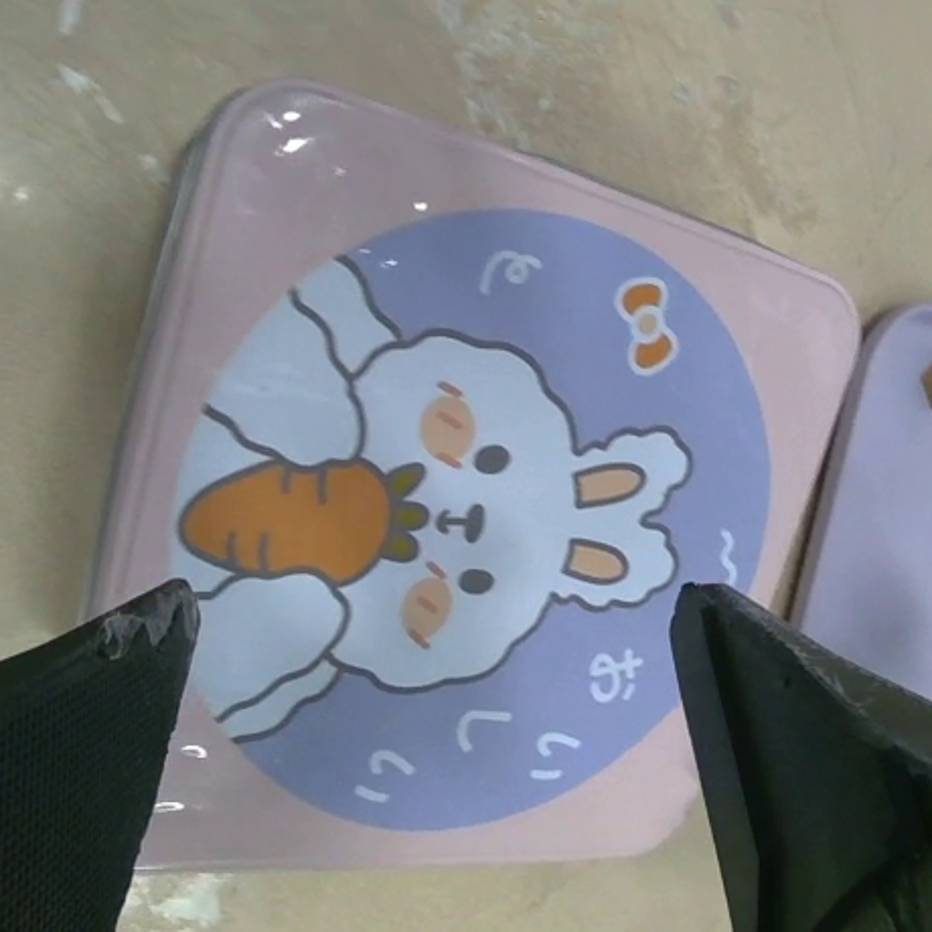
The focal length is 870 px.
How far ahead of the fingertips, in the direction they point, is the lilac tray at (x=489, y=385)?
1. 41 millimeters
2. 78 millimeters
2.
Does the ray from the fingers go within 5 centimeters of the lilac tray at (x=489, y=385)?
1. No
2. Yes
2.
